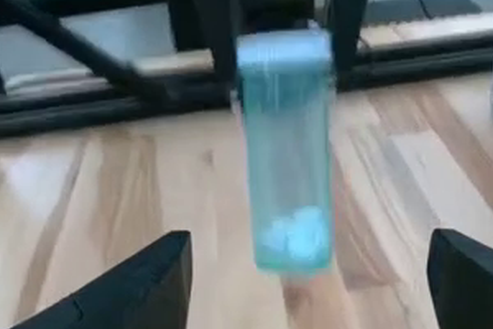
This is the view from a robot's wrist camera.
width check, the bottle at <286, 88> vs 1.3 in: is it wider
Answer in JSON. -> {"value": false}
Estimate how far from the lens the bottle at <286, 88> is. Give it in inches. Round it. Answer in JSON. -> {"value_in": 5}
